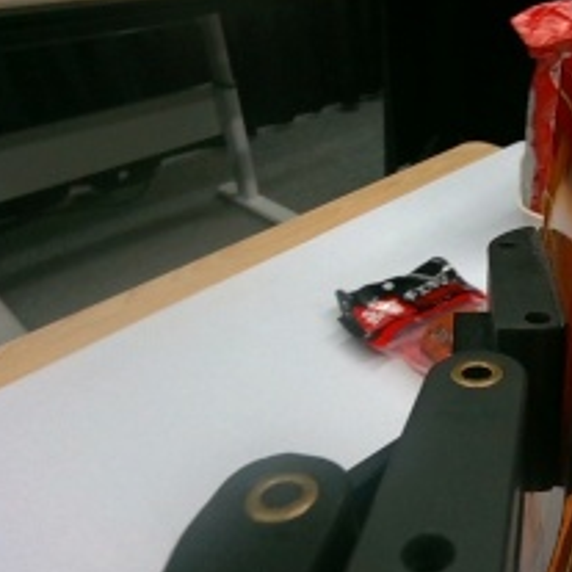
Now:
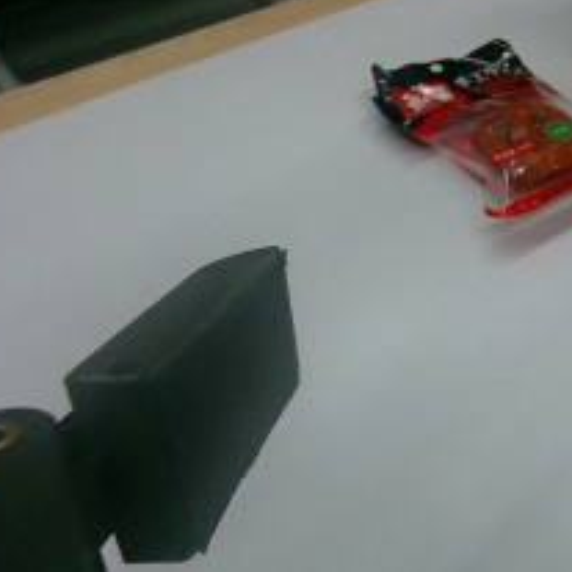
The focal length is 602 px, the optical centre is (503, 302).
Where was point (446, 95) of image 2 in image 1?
[397, 309]
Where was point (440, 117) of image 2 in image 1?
[393, 329]
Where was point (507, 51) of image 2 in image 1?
[444, 265]
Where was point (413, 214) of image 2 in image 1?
[375, 412]
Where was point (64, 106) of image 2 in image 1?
[80, 343]
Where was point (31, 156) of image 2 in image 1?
[55, 391]
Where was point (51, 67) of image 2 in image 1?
[22, 275]
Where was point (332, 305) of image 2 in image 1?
hidden
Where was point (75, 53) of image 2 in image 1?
[47, 260]
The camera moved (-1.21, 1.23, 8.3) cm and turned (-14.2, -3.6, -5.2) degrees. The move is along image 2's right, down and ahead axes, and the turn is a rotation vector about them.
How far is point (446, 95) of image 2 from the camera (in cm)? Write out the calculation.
Match in image 1: (397, 309)
Lens distortion: small
With the camera's turn undone = (397, 309) rotated by (14.2, 3.6, 5.2) degrees = (440, 150)
Disparity in y = 150 − 95 = 55 px
Pixels from centre = 150 − 302 = -152 px
Depth = (focal length × move down − pixels from centre × move ahead) ÷ disparity = (602 × 1.23 − (-152) × 8.3) ÷ 55 = (740.46 − (-1261.6)) ÷ 55 = 2002.06 ÷ 55 = 36.4 cm
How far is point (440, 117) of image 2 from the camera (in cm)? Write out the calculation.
Match in image 1: (393, 329)
Lens distortion: small
With the camera's turn undone = (393, 329) rotated by (14.2, 3.6, 5.2) degrees = (435, 170)
Disparity in y = 170 − 117 = 53 px
Pixels from centre = 170 − 302 = -132 px
Depth = (focal length × move down − pixels from centre × move ahead) ÷ disparity = (602 × 1.23 − (-132) × 8.3) ÷ 53 = (740.46 − (-1095.6)) ÷ 53 = 1836.06 ÷ 53 = 34.6 cm
